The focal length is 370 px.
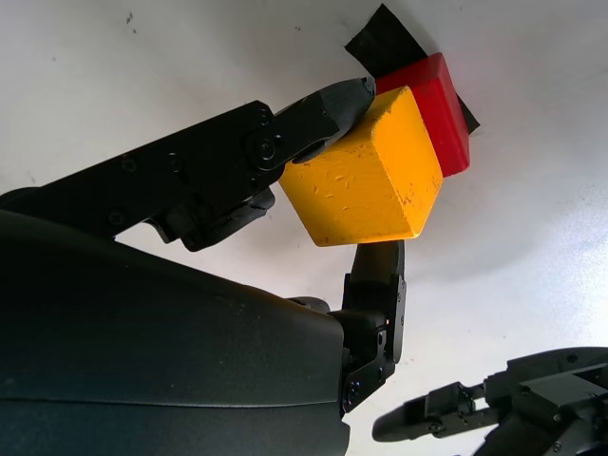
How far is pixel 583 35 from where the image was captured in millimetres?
172

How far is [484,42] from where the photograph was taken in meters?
0.185

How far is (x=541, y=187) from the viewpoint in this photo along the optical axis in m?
0.222

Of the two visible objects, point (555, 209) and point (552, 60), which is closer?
point (552, 60)

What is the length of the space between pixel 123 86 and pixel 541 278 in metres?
0.328

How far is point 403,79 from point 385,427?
0.778ft

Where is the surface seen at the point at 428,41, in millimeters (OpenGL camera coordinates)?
(61, 97, -192)

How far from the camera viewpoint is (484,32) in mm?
183

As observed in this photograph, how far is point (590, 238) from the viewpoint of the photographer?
23.3cm

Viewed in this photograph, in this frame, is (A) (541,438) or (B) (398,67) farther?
(B) (398,67)

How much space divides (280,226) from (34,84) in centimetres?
22.1

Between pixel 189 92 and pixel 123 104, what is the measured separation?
6.2cm

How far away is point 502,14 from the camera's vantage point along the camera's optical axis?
176 millimetres

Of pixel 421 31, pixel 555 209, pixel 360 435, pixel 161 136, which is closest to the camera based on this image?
pixel 421 31

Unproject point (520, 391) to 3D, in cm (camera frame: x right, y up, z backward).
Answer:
(9.7, -7.7, -17.3)

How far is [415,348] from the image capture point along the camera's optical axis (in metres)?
0.353

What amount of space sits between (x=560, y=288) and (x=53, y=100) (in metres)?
0.408

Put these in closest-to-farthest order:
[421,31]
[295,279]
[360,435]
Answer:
[421,31] → [295,279] → [360,435]

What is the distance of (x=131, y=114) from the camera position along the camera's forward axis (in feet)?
0.912

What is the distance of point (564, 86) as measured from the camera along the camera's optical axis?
186 mm

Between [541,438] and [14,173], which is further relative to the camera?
[14,173]

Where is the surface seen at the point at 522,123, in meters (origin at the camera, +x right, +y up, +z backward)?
(0.115, 0.058, -0.203)

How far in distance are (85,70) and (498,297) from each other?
1.149 feet
